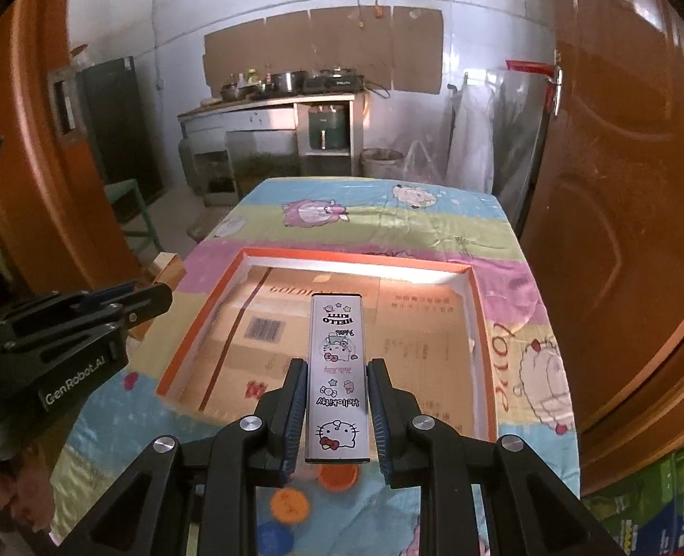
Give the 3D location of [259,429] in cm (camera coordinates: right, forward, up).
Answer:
(-2.4, 7.4, -4.4)

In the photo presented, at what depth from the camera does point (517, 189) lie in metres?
1.186

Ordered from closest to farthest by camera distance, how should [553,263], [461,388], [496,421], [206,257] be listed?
[496,421] < [461,388] < [206,257] < [553,263]

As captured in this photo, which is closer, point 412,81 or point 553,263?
point 553,263

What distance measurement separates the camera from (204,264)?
1.336ft

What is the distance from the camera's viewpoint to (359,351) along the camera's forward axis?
124 millimetres

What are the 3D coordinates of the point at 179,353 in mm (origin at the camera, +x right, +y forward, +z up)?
(-163, 254, -74)

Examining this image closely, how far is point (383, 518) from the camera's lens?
163mm

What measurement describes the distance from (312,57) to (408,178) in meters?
1.264

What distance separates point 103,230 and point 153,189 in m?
2.730

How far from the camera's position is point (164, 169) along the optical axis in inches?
93.57

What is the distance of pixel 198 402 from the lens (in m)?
0.241

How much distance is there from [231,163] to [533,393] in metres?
2.022

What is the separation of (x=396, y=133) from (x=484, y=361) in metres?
1.975

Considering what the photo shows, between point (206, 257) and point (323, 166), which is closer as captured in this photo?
point (206, 257)

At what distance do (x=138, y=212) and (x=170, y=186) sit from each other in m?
0.549

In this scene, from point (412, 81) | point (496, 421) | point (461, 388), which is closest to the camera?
point (496, 421)

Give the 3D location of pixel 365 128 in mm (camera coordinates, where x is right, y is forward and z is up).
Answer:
(165, 1884, 1067)

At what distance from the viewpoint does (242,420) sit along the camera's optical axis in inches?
3.04

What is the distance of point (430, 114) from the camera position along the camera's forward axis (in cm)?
172.9

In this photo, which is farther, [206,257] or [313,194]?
[313,194]

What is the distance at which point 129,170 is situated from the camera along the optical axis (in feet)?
6.542

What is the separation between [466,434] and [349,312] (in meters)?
0.174
